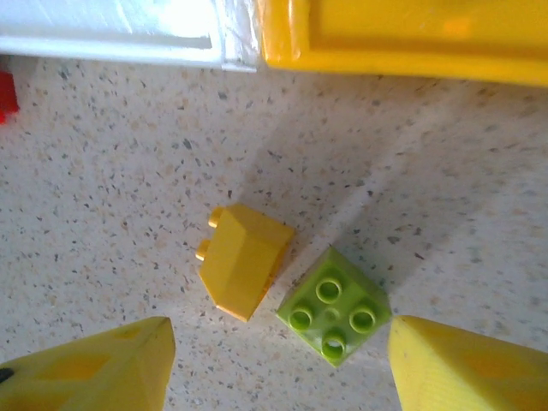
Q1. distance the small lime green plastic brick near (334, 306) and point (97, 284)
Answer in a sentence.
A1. I get 5 inches.

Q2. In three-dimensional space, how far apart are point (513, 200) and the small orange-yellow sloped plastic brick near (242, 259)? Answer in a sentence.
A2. It comes to 4 inches.

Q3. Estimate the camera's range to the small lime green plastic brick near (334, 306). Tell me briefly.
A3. Estimated at 5 inches.

